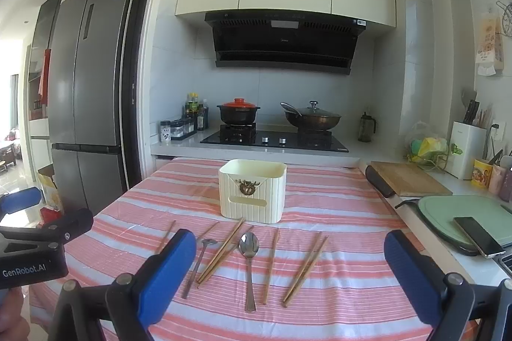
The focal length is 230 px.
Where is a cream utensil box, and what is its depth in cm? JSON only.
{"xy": [250, 186], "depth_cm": 53.2}
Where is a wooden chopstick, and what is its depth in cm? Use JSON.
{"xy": [296, 288], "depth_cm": 35.7}
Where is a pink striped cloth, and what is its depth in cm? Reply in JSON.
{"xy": [349, 328], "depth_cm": 27.0}
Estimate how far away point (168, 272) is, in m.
0.078
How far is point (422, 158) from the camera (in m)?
0.928
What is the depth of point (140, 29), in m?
0.765
